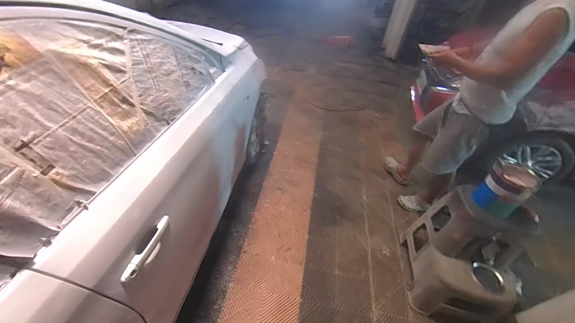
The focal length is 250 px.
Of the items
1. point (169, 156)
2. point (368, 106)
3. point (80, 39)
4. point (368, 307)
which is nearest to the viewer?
point (80, 39)

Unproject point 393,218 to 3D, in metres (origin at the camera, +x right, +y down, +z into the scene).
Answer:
(0.774, 0.413, 1.802)

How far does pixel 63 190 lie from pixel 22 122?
0.157 metres

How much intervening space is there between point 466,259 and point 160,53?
1933 mm

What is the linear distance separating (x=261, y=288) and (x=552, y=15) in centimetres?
170.6

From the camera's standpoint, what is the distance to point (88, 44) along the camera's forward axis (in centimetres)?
64.0

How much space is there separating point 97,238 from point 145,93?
442 millimetres

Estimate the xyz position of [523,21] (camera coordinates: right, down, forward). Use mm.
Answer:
(953, -567, 1002)

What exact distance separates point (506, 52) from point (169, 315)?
1747mm

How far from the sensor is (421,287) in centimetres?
132.6

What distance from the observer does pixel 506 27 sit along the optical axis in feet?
3.528

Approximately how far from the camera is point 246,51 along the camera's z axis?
1.745 meters

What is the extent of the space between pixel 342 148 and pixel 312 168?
0.426m

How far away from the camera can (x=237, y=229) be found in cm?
164.9

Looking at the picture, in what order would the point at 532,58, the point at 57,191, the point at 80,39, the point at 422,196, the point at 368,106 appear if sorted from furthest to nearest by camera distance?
the point at 368,106 > the point at 422,196 > the point at 532,58 > the point at 80,39 > the point at 57,191

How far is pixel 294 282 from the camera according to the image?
1.427m

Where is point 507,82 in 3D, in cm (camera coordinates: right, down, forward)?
(96.6, -34.5, 109.0)

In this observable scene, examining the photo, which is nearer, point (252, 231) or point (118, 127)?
point (118, 127)

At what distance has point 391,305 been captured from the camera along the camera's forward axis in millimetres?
1356

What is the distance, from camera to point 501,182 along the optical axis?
104.5 cm

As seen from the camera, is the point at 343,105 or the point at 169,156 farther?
the point at 343,105

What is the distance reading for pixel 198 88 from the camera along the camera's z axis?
3.488 feet
